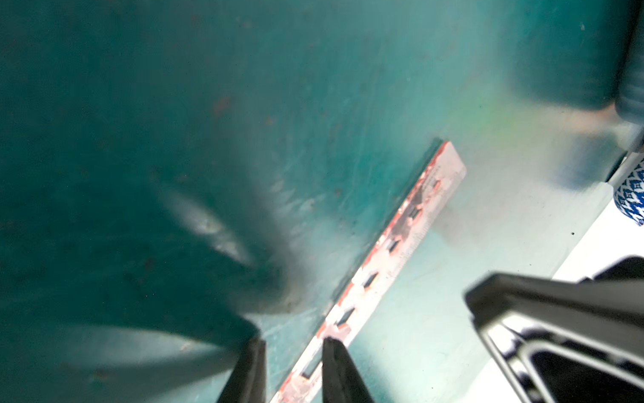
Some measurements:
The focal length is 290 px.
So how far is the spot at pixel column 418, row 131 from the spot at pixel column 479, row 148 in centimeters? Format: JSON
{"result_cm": 4.7}

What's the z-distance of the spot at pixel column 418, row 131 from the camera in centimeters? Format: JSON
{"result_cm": 9.2}

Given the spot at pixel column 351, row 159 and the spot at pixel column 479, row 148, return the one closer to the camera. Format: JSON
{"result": "spot at pixel column 351, row 159"}

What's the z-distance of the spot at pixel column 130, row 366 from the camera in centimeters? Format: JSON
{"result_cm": 6.6}

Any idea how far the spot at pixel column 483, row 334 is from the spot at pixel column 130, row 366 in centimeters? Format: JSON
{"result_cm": 10.3}

